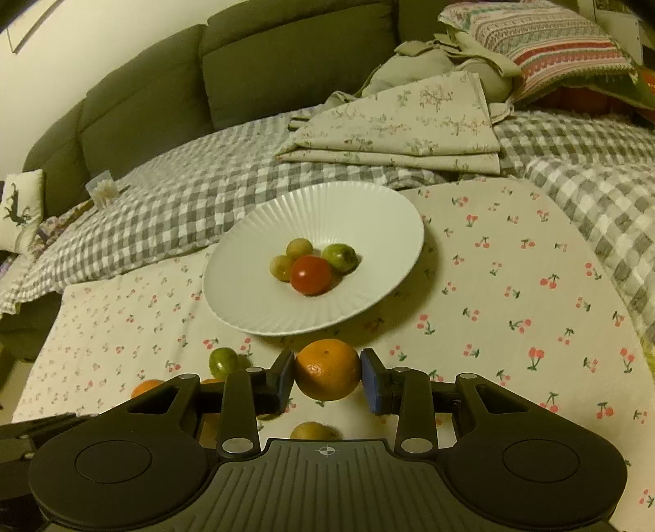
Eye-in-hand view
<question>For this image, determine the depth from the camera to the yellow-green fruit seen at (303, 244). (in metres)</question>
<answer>0.305m</answer>
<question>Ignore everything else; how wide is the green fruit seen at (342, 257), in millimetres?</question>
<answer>31mm</answer>
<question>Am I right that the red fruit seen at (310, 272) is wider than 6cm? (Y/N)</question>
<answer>N</answer>
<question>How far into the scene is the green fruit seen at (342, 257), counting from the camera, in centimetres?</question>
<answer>27.5cm</answer>
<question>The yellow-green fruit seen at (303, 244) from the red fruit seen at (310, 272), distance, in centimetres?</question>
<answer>5.2cm</answer>
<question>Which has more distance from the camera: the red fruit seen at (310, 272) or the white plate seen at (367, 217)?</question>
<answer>the white plate</answer>
